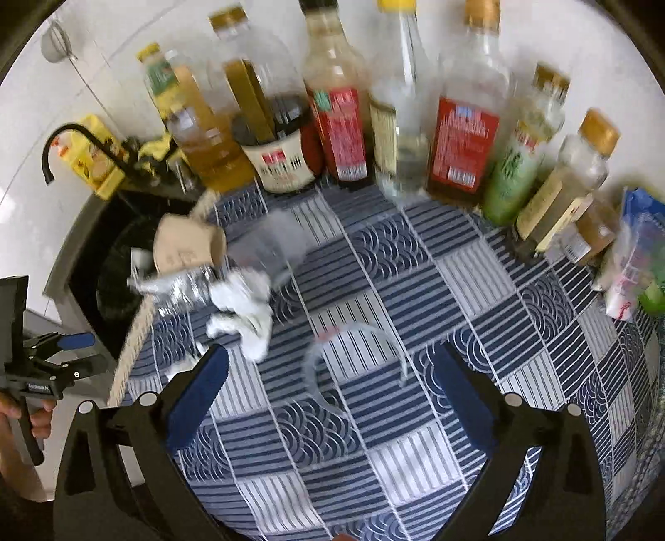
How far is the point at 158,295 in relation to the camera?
0.824 ft

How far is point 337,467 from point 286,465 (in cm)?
5.1

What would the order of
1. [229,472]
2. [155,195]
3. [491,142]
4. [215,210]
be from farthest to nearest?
[155,195] > [215,210] > [229,472] > [491,142]

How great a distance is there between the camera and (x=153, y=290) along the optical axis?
0.253 metres

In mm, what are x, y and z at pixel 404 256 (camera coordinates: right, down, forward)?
(81, -20, 270)

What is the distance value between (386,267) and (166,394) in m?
0.238

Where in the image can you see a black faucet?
(71, 127)

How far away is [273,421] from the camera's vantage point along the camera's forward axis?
223 mm

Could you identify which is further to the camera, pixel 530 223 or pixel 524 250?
pixel 524 250

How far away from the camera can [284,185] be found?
30.9 centimetres

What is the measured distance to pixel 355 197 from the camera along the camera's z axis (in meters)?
0.314

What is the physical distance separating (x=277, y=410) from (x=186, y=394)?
18.3 cm

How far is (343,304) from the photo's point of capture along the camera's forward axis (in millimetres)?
261

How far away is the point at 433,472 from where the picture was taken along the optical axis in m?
0.175

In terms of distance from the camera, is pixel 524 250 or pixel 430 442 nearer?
pixel 430 442

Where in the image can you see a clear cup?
(279, 239)

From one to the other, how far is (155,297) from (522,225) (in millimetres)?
423

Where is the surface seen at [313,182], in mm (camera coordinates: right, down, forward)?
(-22, -124, 323)

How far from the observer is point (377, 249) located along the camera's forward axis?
0.279 metres
